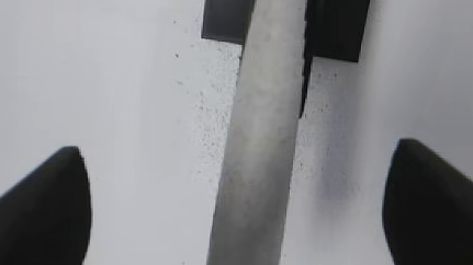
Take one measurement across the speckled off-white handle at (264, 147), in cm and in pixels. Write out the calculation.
Physical size ≈ 1.7 cm
Endpoints: (227, 142), (294, 151)
Size in the image = √((294 − 227)² + (151 − 142)²) = 68 px
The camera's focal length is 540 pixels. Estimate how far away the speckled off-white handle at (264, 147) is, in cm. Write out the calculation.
Distance from the camera = focal length × physical size / size in the image = 540 × 1.7 / 68 = 13.5 cm
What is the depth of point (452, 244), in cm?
8.9
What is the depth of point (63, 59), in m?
0.28
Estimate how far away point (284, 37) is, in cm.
12.6
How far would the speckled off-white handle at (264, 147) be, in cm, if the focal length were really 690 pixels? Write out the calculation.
Distance from the camera = focal length × physical size / size in the image = 690 × 1.7 / 68 = 17.2 cm
